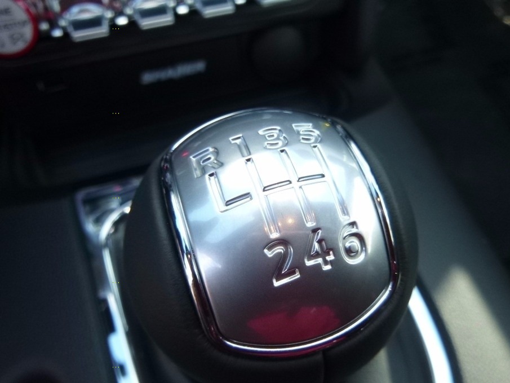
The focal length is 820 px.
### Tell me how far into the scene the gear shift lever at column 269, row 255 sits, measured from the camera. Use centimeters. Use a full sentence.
The camera sees the gear shift lever at column 269, row 255 at a depth of 14.4 cm.

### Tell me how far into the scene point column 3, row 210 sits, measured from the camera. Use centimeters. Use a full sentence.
The camera sees point column 3, row 210 at a depth of 19.2 cm.

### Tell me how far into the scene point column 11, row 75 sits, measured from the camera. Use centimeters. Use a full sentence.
The camera sees point column 11, row 75 at a depth of 18.4 cm.

